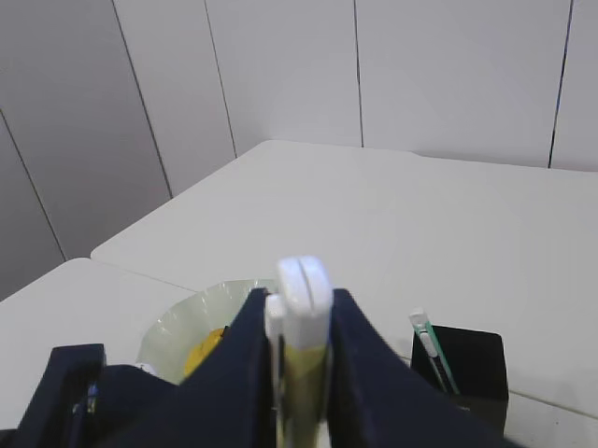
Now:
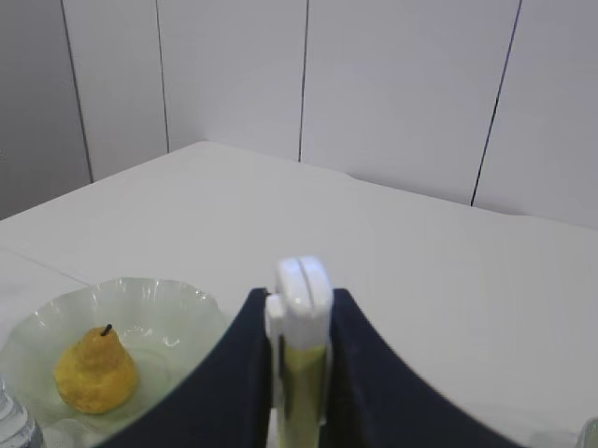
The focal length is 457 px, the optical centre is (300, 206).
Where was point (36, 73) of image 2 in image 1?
[108, 100]
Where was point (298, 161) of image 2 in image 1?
[361, 146]
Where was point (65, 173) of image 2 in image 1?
[145, 188]
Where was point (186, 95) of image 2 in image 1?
[245, 99]
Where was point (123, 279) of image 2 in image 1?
[226, 283]
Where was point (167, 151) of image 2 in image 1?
[234, 155]
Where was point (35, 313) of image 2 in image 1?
[158, 320]
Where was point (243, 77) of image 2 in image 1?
[297, 73]
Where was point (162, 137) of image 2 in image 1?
[227, 142]
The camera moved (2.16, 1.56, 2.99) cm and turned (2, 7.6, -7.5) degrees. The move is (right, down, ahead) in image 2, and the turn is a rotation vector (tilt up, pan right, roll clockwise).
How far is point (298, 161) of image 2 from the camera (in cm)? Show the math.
Same point in image 1: (361, 146)
Lens distortion: small
With the camera's turn undone = (361, 146) rotated by (-2, -7.6, 7.5) degrees = (306, 167)
Disparity in x = 306 - 298 = 8 px, too small to triangulate
Depth ≈ 112.1 cm
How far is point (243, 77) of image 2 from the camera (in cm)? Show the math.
Same point in image 1: (297, 73)
Lens distortion: small
With the camera's turn undone = (297, 73) rotated by (-2, -7.6, 7.5) degrees = (253, 86)
Disparity in x = 253 - 243 = 10 px
Pixels from centre = 253 - 300 = -47 px
Depth = (focal length · move right - pixels from centre · move ahead) / disparity = (457 · 2.16 - (-47) · 2.99) / 10 = (987.12 - (-140.53)) / 10 = 1127.65 / 10 = 112.8 cm
